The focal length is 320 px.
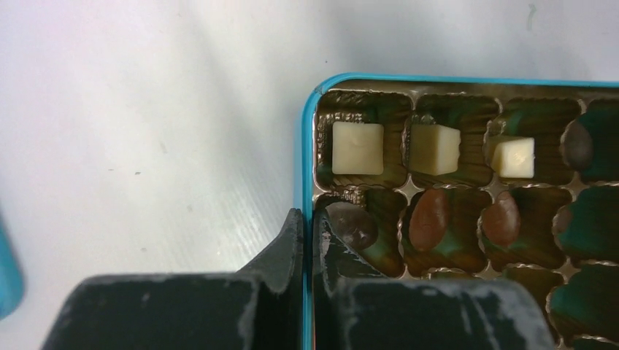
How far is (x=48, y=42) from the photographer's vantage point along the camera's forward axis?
205mm

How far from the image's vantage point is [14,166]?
210 millimetres

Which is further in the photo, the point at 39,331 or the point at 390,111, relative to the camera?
the point at 39,331

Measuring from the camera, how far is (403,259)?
0.573 ft

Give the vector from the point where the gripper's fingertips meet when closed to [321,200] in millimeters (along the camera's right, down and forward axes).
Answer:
(6, -6, 20)

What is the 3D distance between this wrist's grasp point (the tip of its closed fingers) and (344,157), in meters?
0.035

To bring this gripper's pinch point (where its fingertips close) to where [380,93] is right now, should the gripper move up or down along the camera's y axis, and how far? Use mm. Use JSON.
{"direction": "up", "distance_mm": 57}

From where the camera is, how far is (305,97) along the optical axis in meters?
0.207

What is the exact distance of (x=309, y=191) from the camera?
0.129 metres

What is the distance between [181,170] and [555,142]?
22.4cm

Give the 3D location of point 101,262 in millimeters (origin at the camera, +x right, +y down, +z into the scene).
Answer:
(-146, 60, 214)

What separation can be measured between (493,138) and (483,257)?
0.067 metres

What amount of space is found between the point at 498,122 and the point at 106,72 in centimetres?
24.4

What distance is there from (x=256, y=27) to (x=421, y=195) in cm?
14.8

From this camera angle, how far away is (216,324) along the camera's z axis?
0.031 m

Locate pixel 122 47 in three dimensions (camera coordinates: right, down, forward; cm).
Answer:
(-12.6, -8.4, 20.5)

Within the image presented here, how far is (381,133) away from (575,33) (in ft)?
0.522

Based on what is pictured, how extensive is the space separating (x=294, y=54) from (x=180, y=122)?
88 mm

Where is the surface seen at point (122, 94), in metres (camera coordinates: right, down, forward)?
(-0.127, -0.054, 0.207)

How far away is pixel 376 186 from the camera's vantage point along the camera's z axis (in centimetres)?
17.0

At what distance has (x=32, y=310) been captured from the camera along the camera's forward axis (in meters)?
0.216

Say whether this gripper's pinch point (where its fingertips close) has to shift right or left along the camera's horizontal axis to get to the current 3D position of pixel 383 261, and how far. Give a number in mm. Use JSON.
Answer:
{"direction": "right", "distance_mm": 40}

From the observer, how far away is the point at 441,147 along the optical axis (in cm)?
16.0

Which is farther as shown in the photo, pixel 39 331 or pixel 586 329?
pixel 39 331

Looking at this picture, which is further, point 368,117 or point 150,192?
point 150,192
